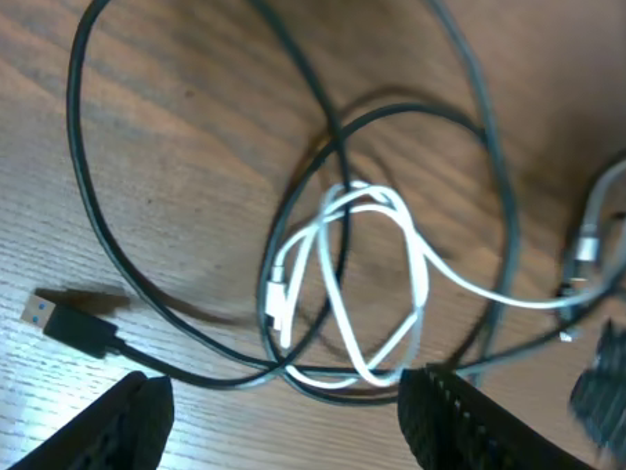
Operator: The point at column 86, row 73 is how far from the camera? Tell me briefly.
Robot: 17.8 cm or so.
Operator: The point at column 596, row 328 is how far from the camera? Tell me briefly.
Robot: 31.0 cm or so.
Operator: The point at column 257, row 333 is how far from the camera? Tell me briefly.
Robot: 22.7 cm or so.
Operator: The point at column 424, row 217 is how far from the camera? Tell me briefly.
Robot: 24.7 cm or so.
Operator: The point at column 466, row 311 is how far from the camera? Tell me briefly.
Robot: 27.0 cm or so.
